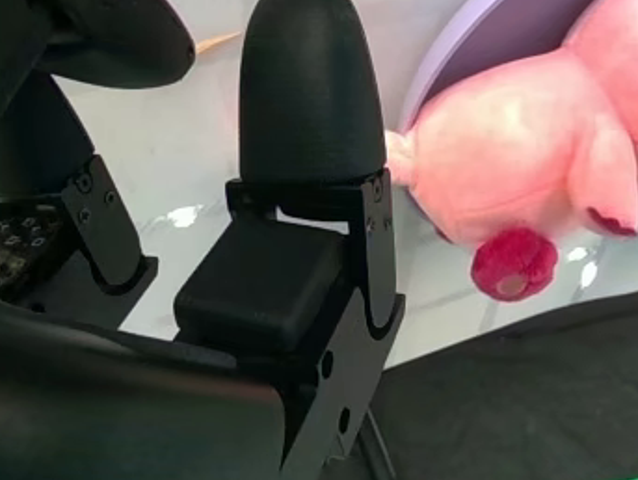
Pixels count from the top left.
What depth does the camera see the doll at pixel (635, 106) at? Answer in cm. about 28.2 cm
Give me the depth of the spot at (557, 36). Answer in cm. about 33.6 cm
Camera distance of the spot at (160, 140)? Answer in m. about 0.304 m
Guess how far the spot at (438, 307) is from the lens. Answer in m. about 0.542 m
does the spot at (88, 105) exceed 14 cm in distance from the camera yes
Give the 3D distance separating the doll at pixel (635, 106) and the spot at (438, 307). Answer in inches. about 11.0 in
